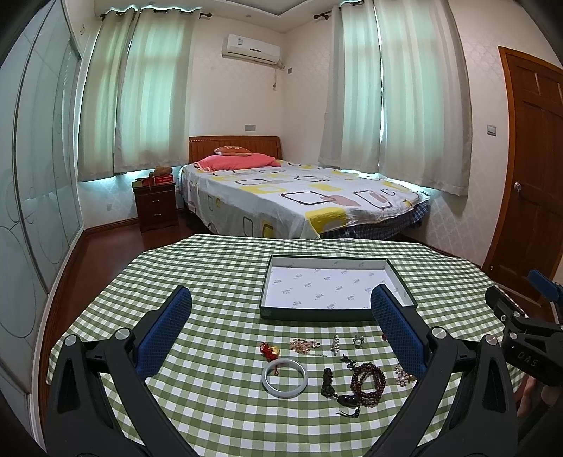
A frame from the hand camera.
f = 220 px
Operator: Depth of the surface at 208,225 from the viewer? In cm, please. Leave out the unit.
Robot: 165.6
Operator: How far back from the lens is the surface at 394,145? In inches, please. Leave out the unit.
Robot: 66.6
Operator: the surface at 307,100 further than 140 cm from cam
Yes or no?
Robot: yes
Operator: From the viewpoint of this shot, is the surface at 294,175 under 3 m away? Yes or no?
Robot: yes
